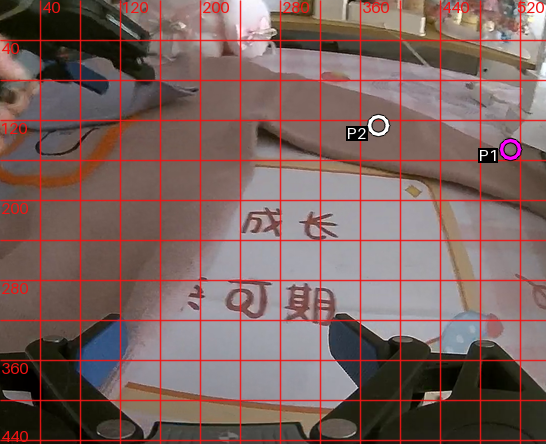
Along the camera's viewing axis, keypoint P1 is 34.7 cm out.
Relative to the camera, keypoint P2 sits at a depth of 34.4 cm.
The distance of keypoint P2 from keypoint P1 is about 15.9 cm.
